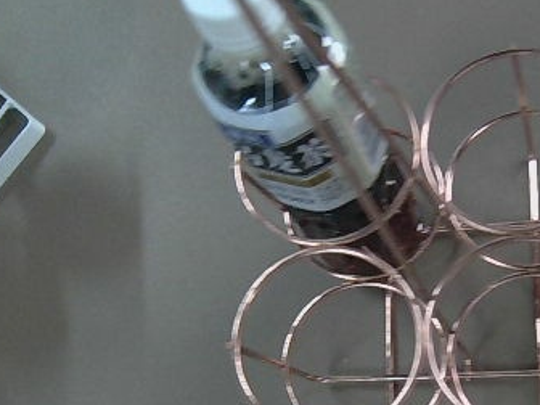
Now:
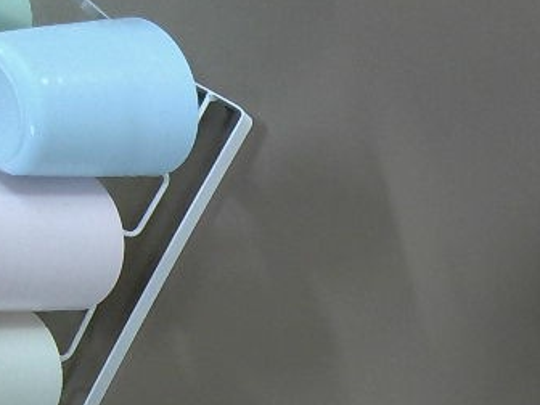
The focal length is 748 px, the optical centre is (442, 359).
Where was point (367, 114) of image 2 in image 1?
[139, 135]
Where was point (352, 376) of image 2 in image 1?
[76, 369]
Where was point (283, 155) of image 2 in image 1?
[63, 161]
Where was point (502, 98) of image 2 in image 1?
hidden
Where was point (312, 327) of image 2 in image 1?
[52, 318]
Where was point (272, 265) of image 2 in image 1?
[32, 258]
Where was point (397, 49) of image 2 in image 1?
[176, 80]
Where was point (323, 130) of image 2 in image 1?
[100, 144]
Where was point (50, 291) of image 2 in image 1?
out of view
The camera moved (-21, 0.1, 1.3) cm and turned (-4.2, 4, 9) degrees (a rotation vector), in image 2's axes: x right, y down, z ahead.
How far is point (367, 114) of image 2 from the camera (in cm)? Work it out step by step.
Match in image 1: (139, 135)
Lens distortion: small
Corrected for the turn = (139, 135) rotated by (4.2, -4, -9) degrees = (30, 123)
Disparity in x = 30 - 367 = -337 px
Pixels from centre = 30 - 442 = -412 px
Depth = (focal length * move right - pixels from centre * move ahead) / disparity = (748 * (-21) - (-412) * 1.3) / (-337) = (-15708 - (-535.6)) / (-337) = -15172.4 / (-337) = 45.0 cm
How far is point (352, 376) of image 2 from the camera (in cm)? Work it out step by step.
Match in image 1: (76, 369)
Lens distortion: small
Corrected for the turn = (76, 369) rotated by (4.2, -4, -9) degrees = (12, 377)
Disparity in x = 12 - 352 = -340 px
Pixels from centre = 12 - 442 = -430 px
Depth = (focal length * move right - pixels from centre * move ahead) / disparity = (748 * (-21) - (-430) * 1.3) / (-340) = (-15708 - (-559)) / (-340) = -15149 / (-340) = 44.6 cm
